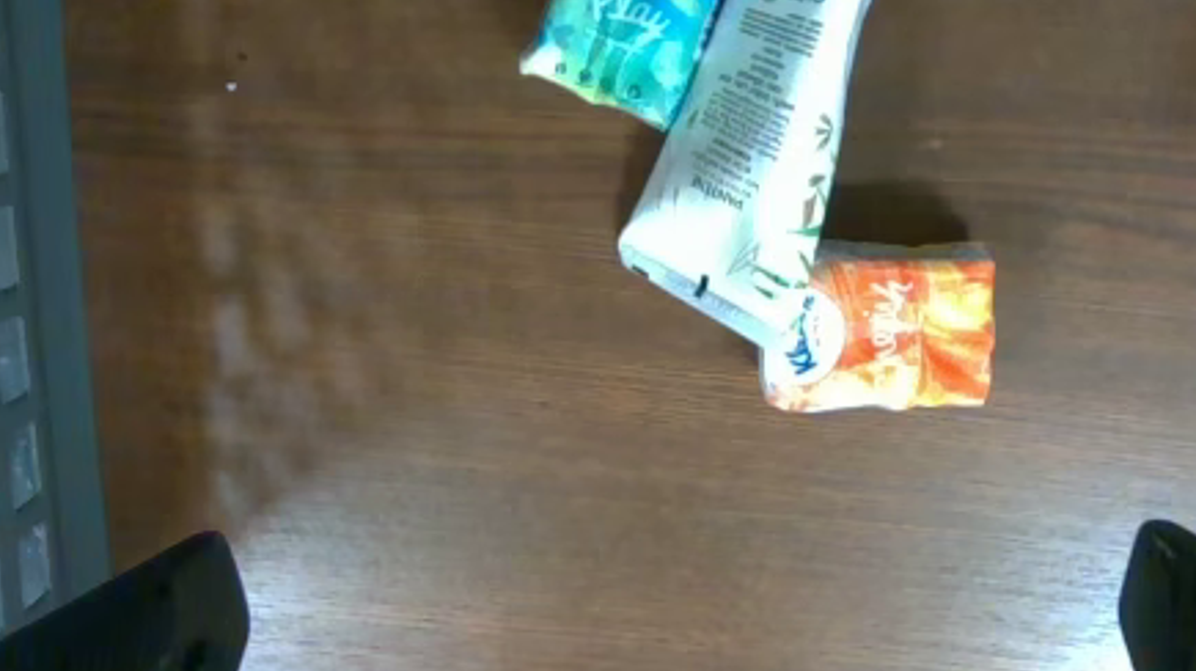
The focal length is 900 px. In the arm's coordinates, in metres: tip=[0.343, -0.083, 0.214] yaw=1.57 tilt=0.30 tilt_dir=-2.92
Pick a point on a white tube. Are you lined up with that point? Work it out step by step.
White tube: pixel (721, 235)
Spot straight below the gripper: (728, 275)
Offset right in the image ≈ -0.003 m
Offset up in the image ≈ 0.012 m
Image right, in the arm's axes = (cos(yaw), sin(yaw)) = (cos(1.57), sin(1.57)) = (0.001, 1.000)
Image up, in the arm's axes = (-sin(yaw), cos(yaw)) = (-1.000, 0.001)
Move = offset right × image right + offset up × image up = -0.003 × (0.001, 1.000) + 0.012 × (-1.000, 0.001) = (-0.012, -0.003) m
Target = tip + move = (0.343, -0.083) + (-0.012, -0.003) = (0.331, -0.086) m
Length of the move = √((-0.012)² + (-0.003)²) = 0.012 m
Lined up (within 0.02 m)? 0.012 < 0.02, so yes
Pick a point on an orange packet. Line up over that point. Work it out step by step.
Orange packet: pixel (886, 347)
Spot straight below the gripper: (728, 275)
Offset right in the image ≈ 0.052 m
Offset up in the image ≈ -0.025 m
Image right, in the arm's axes = (cos(yaw), sin(yaw)) = (cos(1.57), sin(1.57)) = (0.001, 1.000)
Image up, in the arm's axes = (-sin(yaw), cos(yaw)) = (-1.000, 0.001)
Move = offset right × image right + offset up × image up = 0.052 × (0.001, 1.000) + (-0.025) × (-1.000, 0.001) = (0.025, 0.052) m
Target = tip + move = (0.343, -0.083) + (0.025, 0.052) = (0.368, -0.031) m
Length of the move = √(0.025² + 0.052²) = 0.058 m
Lined up already (within 0.02 m)? 0.058 ≥ 0.02, so no
